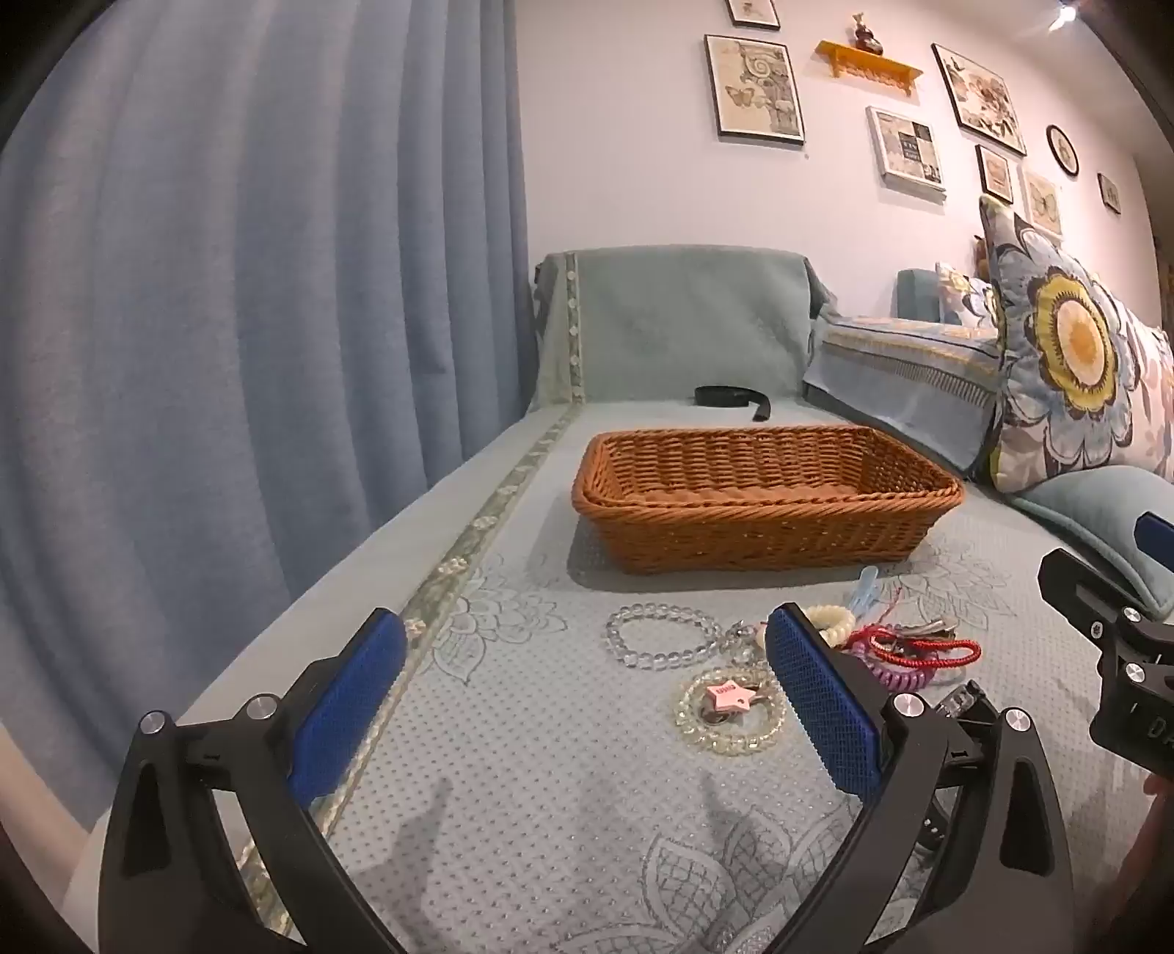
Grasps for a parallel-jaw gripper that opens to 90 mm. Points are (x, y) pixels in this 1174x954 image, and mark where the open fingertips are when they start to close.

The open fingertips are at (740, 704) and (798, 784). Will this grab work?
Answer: No

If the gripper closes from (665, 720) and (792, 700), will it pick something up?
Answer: Yes

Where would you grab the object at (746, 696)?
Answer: [[681, 701], [773, 712]]

